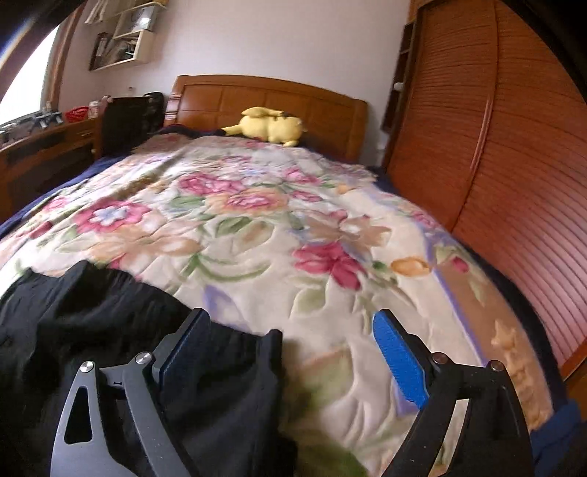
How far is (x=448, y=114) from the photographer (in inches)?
24.49

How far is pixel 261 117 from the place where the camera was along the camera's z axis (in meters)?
1.10

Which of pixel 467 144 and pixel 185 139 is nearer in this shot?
pixel 467 144

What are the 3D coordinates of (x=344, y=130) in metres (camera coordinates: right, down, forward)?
(0.345, -0.771, 1.336)

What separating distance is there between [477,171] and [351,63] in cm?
117.6

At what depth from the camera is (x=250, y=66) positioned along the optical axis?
112.6 cm

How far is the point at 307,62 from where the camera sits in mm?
1126

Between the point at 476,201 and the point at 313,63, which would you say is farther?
the point at 313,63

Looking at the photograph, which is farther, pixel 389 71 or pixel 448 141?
pixel 389 71

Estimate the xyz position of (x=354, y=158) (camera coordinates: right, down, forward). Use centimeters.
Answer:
(43.1, -61.8, 145.6)

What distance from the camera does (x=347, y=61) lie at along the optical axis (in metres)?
1.11

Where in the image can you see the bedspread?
(294, 227)

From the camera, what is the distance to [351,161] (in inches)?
57.04

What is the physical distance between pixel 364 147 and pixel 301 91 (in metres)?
0.59

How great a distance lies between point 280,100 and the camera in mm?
1223

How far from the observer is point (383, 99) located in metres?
1.25

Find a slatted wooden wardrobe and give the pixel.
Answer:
(514, 146)

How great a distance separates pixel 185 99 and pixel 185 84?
123mm

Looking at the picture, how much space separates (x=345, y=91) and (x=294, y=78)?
1.146 ft
